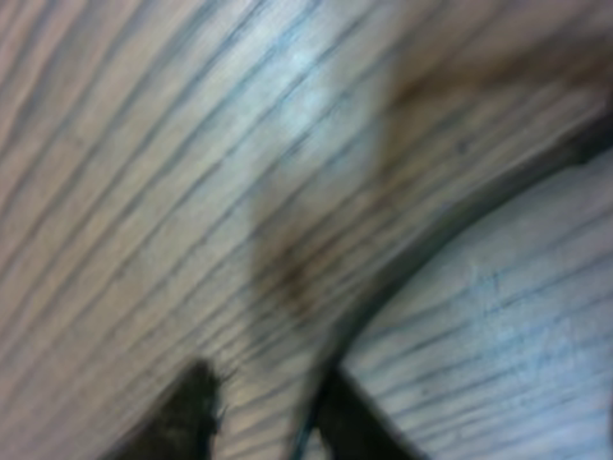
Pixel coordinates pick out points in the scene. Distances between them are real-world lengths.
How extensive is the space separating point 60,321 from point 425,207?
12.7 cm

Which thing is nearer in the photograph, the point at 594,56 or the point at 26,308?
the point at 594,56

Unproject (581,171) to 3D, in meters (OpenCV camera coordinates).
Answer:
(0.063, -0.013, 0.100)

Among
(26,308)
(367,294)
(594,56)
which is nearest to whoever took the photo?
(594,56)

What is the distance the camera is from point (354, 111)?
0.336 feet

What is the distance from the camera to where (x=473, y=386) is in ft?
0.407

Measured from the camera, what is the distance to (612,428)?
12.2 cm

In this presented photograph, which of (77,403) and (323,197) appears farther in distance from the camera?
(77,403)

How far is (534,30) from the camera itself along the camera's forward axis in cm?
9.2

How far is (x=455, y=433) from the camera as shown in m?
0.131

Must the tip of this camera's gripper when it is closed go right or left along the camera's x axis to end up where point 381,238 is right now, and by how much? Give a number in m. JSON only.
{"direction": "right", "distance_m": 0.027}

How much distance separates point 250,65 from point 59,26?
5.4 cm

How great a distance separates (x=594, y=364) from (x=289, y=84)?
10.9 cm

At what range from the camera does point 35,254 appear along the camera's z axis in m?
0.132

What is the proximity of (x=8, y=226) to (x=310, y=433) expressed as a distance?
12.3 centimetres

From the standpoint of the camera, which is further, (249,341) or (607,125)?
(249,341)

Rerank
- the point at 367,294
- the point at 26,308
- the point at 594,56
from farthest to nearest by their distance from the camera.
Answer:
the point at 26,308 → the point at 367,294 → the point at 594,56

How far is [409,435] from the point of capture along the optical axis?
134 millimetres

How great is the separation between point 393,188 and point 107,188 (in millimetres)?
82

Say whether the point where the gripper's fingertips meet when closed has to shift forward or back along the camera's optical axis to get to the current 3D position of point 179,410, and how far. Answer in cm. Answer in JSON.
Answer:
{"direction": "back", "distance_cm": 2.7}

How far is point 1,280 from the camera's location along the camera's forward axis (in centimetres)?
13.8

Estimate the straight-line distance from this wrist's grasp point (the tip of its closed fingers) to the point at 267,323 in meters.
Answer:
0.033

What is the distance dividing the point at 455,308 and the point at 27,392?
0.531 feet

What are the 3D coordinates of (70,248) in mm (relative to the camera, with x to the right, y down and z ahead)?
(-77, 6, 129)

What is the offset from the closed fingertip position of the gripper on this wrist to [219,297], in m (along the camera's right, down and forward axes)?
(-0.020, -0.014, 0.032)

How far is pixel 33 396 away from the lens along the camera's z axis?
0.155 meters

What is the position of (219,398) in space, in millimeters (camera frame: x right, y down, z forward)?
(-30, 58, 140)
